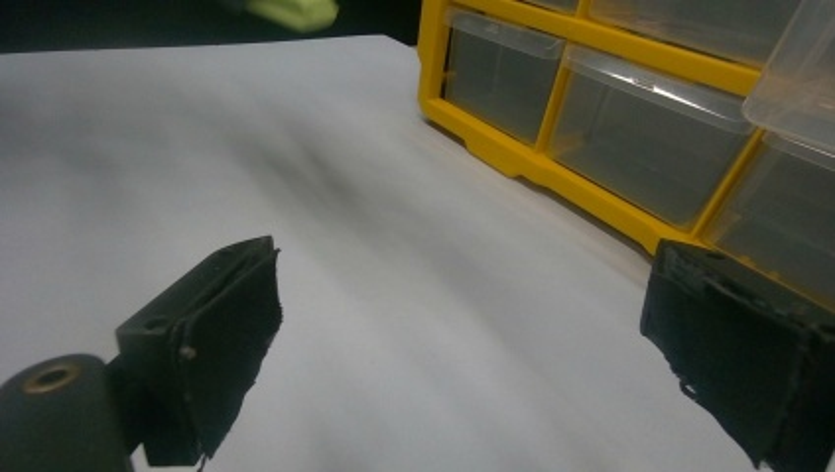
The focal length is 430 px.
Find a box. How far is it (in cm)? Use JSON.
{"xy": [650, 132], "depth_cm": 25.6}
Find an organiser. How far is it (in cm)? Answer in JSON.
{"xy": [772, 229], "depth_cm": 22.3}
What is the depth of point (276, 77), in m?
0.47
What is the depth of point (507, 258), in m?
0.26
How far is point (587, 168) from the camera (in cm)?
29.9
